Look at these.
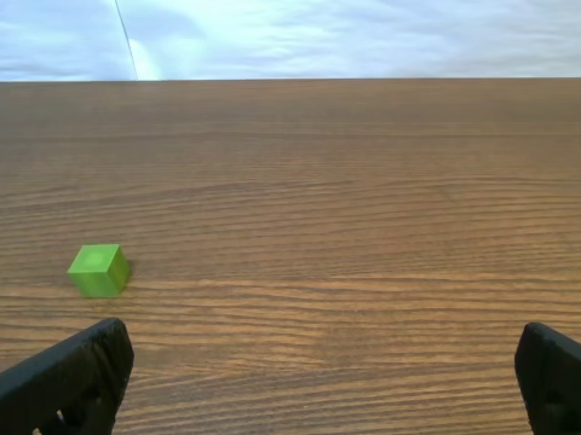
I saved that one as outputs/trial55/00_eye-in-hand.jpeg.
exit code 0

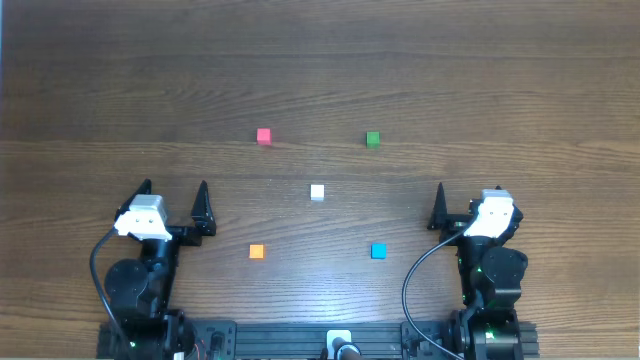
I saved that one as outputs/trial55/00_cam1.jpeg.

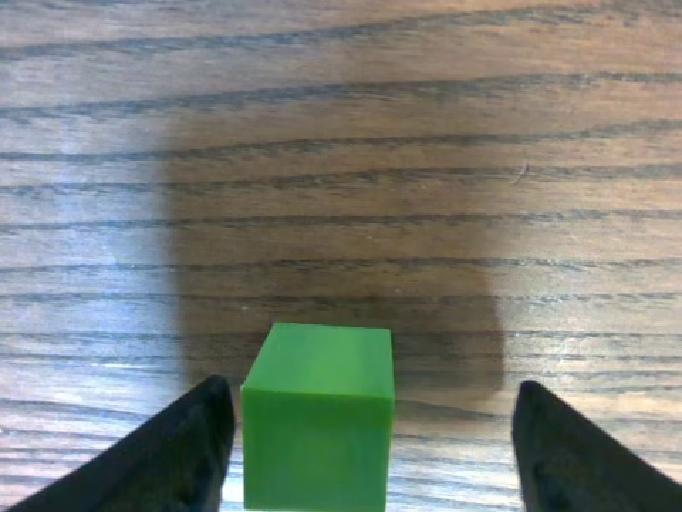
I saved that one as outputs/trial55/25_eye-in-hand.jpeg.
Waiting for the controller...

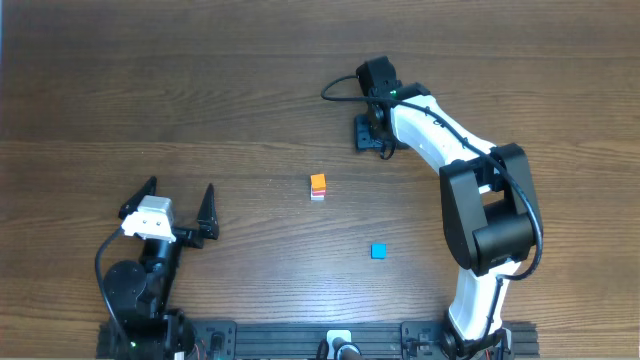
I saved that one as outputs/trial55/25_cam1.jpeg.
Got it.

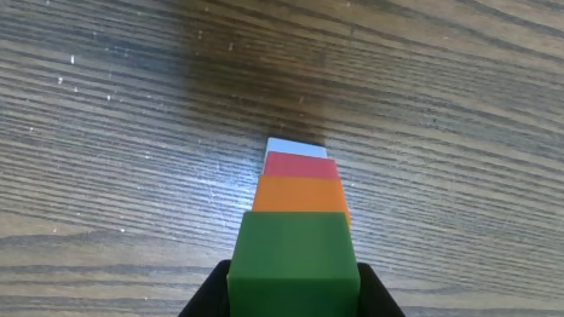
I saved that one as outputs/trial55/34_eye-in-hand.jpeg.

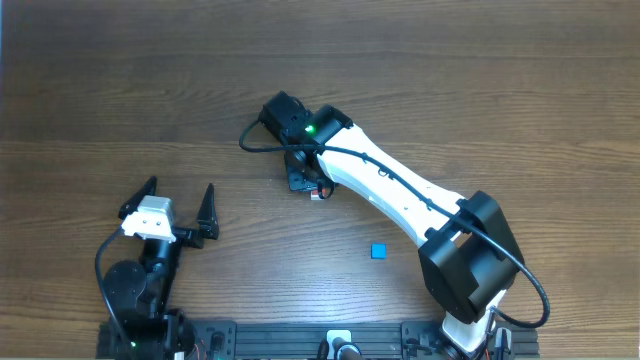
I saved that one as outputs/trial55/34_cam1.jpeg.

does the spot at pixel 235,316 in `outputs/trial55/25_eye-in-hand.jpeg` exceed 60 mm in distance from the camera Yes.
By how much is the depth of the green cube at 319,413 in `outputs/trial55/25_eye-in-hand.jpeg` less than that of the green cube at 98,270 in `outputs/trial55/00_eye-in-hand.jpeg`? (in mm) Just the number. 200
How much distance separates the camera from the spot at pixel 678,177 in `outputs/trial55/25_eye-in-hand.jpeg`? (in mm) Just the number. 93
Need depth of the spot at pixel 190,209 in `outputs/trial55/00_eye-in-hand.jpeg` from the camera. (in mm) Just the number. 360
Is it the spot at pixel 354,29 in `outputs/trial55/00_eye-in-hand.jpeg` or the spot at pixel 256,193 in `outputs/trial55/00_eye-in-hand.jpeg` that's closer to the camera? spot at pixel 256,193 in `outputs/trial55/00_eye-in-hand.jpeg`
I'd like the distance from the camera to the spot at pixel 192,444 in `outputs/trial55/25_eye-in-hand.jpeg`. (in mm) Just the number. 79
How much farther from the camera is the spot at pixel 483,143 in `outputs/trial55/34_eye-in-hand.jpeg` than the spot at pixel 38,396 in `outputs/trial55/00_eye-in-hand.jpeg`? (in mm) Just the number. 100
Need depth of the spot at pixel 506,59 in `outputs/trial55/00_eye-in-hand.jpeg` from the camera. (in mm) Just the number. 562
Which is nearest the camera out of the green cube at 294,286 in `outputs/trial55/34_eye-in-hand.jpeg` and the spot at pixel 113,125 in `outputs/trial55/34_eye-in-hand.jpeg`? green cube at 294,286 in `outputs/trial55/34_eye-in-hand.jpeg`
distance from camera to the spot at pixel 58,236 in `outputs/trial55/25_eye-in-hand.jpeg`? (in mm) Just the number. 102
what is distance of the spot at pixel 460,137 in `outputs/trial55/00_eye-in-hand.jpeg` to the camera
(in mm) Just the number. 442
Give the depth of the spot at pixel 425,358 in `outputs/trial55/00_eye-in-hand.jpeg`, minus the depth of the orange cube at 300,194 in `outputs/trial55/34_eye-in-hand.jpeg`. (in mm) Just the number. 119
